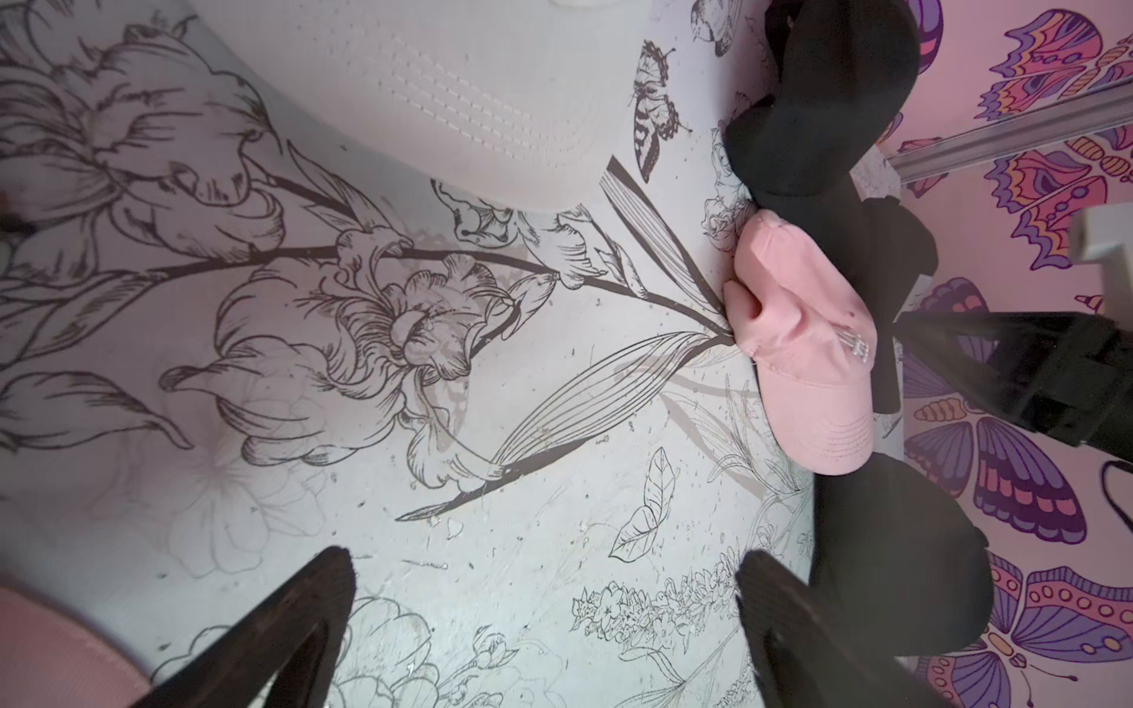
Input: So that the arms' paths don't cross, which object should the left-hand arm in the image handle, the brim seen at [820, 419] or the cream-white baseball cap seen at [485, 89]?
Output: the cream-white baseball cap
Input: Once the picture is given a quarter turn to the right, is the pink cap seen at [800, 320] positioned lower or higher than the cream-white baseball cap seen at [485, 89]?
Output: lower
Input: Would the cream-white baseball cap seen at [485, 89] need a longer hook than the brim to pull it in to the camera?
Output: no
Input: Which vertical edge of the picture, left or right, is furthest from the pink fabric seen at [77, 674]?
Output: right
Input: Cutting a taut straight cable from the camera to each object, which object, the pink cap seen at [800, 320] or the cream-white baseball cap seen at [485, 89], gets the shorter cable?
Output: the cream-white baseball cap
